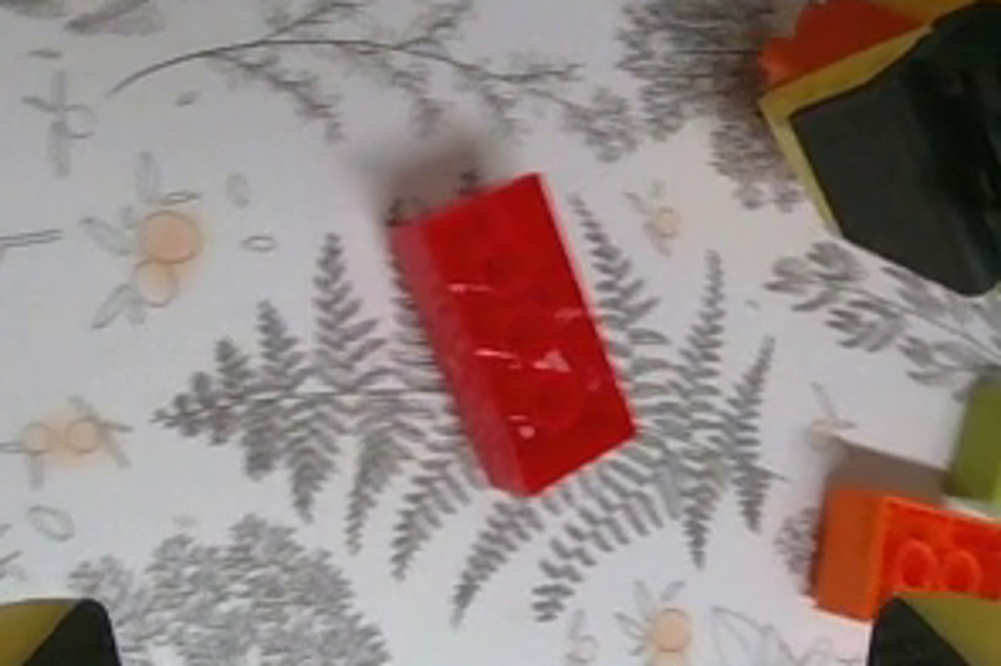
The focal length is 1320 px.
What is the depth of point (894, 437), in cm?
36.0
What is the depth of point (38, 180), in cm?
26.5
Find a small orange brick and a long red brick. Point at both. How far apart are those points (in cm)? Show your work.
Small orange brick: pixel (911, 552), depth ≈ 33.2 cm
Long red brick: pixel (519, 336), depth ≈ 28.5 cm
Offset across the image ≈ 11.8 cm
Depth offset = 33.2 − 28.5 = 4.7 cm
Total distance = √(offset across the image² + depth offset²) = √(11.8² + 4.7²) = 12.7 cm
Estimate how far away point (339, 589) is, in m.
0.28
